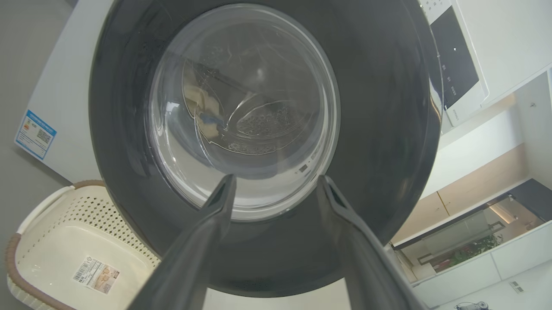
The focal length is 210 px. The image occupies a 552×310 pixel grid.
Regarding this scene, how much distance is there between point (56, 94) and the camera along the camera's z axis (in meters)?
0.369

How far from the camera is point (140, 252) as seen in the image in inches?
19.99

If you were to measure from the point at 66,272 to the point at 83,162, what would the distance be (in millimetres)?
222

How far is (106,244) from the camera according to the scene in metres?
0.473

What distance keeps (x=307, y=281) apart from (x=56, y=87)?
1.742ft

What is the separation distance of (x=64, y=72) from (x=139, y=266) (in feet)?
1.473

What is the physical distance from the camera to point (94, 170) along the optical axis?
45.1cm

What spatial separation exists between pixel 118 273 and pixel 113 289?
0.034 m

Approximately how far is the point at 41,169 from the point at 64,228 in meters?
0.157

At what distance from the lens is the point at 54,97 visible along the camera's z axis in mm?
371

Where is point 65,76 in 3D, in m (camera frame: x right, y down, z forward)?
(-0.371, -0.131, 0.353)

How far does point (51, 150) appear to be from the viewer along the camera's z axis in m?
0.428

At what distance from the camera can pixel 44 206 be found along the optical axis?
31.9cm

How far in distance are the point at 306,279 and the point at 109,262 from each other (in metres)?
0.469

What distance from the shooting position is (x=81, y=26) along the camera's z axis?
319 mm

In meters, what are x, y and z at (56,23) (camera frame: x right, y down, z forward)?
(-0.832, -0.485, 0.739)

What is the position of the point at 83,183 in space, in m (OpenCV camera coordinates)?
(-0.369, 0.065, 0.391)

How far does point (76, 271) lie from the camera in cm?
40.1
